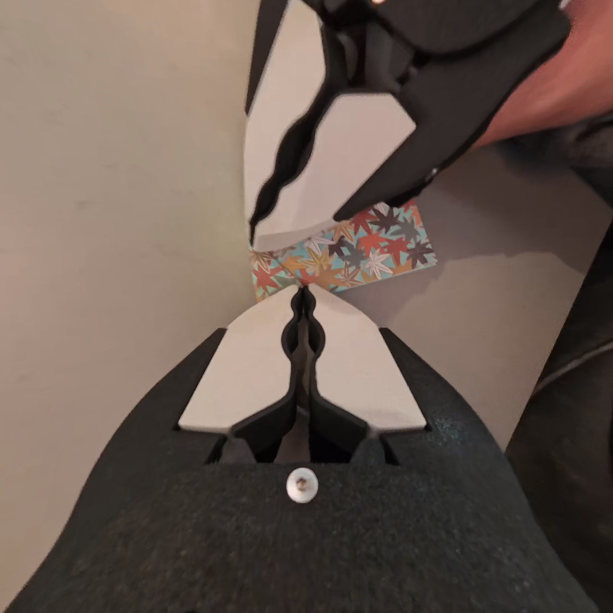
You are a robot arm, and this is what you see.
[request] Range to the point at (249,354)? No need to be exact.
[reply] ~3 inches
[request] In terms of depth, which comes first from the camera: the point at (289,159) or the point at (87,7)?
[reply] the point at (289,159)
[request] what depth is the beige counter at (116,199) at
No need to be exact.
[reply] ~6 inches
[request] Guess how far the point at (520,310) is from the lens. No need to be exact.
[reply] ~6 inches
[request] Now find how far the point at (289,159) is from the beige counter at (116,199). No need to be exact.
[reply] ~4 inches
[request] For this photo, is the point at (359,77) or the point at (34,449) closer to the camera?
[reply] the point at (359,77)
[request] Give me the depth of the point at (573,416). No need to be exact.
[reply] ~6 inches
